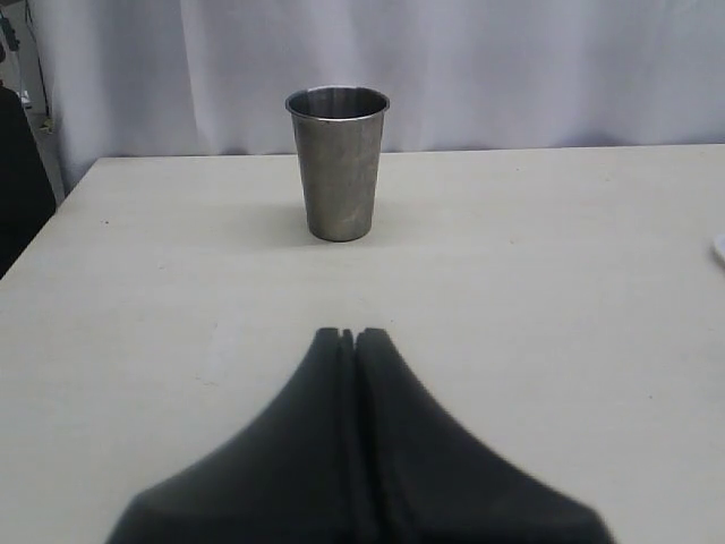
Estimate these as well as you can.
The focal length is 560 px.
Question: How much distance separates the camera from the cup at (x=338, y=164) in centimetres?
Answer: approximately 47.1 centimetres

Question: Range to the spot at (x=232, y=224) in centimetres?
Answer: approximately 54.6 centimetres

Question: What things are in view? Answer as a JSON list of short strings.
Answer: ["metal cup", "table", "pale curtain or sheet", "dark gripper fingers", "black object at the left edge", "white object at the right edge"]

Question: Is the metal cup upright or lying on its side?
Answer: Upright

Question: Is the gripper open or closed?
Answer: Closed

